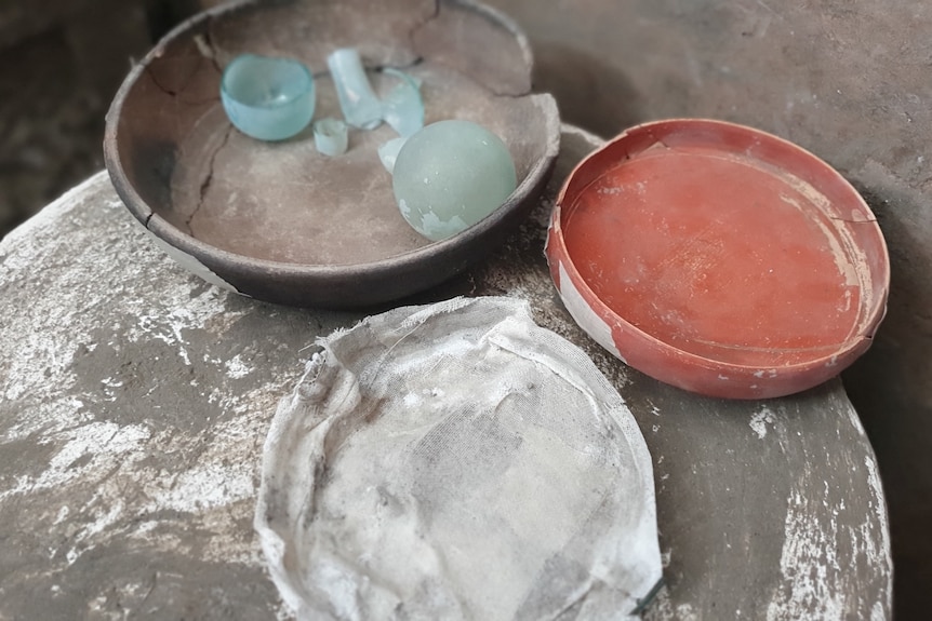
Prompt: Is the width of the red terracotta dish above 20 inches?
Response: nope

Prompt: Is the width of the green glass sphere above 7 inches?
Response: nope

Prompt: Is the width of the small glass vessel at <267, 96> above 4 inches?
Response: nope

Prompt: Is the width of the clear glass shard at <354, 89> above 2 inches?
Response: nope

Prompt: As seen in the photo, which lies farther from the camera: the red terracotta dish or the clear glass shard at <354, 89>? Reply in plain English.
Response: When the red terracotta dish and the clear glass shard at <354, 89> are compared by camera distance, the farther is the clear glass shard.

